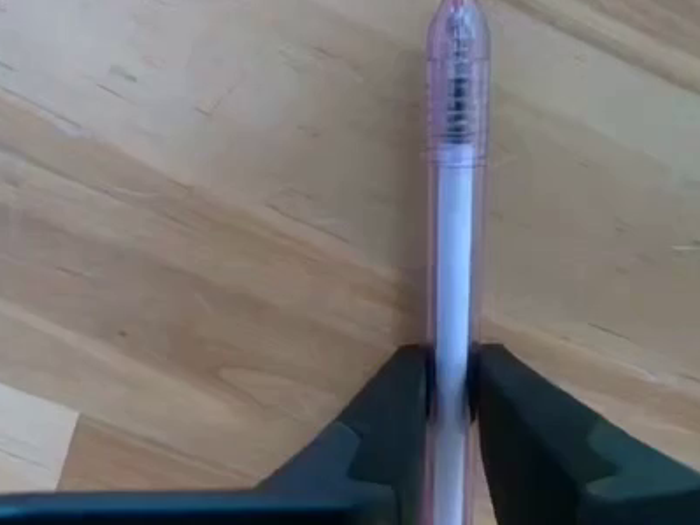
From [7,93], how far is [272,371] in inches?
2.38

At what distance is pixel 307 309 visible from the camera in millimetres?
100

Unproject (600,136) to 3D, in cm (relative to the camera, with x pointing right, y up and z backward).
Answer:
(4.0, 2.0, -8.9)

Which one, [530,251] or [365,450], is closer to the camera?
[365,450]

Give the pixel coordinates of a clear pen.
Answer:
(455, 165)

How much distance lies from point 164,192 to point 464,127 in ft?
0.161

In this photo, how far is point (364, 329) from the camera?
0.328ft

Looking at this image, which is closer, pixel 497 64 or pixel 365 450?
pixel 365 450

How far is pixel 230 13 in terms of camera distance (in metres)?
0.087

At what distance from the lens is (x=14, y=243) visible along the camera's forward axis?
9.9cm

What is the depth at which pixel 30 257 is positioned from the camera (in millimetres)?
100

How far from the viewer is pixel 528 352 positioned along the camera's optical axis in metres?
0.100

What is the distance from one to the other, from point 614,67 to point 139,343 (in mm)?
91

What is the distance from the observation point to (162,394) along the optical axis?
4.16 inches

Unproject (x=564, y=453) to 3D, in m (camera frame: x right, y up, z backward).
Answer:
(0.025, -0.022, -0.063)

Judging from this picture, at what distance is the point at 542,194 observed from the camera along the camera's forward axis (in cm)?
9.2

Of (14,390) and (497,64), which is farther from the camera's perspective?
(14,390)

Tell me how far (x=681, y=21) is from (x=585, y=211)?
0.032 meters
